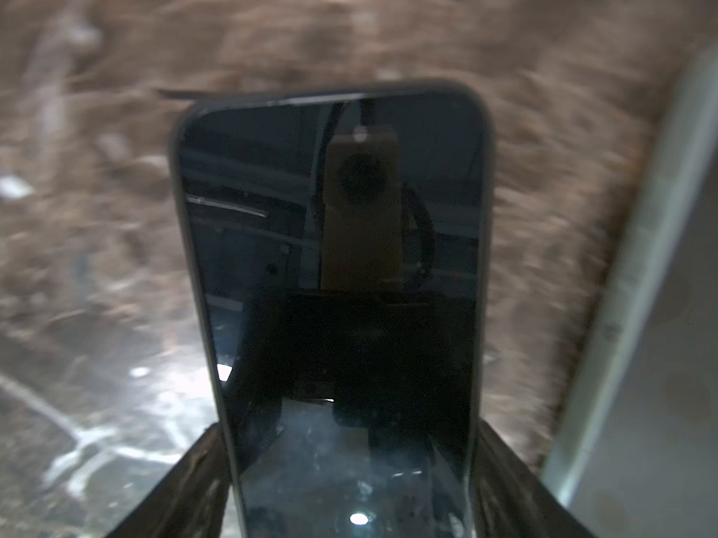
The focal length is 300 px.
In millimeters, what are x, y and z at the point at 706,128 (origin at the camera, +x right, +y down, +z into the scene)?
(78, -29, 69)

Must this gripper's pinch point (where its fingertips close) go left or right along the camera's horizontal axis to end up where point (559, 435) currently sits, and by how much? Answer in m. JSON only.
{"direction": "right", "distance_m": 0.067}

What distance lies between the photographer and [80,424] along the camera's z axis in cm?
9.5

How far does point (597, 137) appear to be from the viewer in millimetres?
79

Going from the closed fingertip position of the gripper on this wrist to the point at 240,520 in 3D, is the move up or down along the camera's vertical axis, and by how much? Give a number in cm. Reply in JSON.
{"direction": "down", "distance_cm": 2.6}

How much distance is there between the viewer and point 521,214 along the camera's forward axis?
0.273 feet

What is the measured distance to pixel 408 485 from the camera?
0.094m

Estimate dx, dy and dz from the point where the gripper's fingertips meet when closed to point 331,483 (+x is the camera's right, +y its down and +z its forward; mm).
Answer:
(-5, 12, -1)

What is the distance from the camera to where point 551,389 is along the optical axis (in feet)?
0.320

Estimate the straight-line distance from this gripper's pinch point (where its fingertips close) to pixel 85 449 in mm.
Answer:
87

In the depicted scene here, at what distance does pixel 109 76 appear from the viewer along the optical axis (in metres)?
0.071

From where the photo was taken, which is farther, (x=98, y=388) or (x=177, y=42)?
(x=98, y=388)

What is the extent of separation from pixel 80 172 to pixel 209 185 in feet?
0.113

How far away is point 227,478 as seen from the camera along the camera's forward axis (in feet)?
0.293

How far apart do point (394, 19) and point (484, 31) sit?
0.071 ft

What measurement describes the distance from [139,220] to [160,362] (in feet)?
0.132

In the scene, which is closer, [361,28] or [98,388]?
[361,28]

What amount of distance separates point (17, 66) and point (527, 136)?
0.126m

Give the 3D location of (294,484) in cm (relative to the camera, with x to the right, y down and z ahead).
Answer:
(-2.0, 6.3, 9.3)

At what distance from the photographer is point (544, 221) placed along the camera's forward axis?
0.275 ft

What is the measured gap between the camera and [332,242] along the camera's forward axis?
0.255ft

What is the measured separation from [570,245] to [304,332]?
77 millimetres

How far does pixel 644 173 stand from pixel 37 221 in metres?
0.163

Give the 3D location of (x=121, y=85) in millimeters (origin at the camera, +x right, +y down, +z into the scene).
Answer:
(-58, -42, 71)
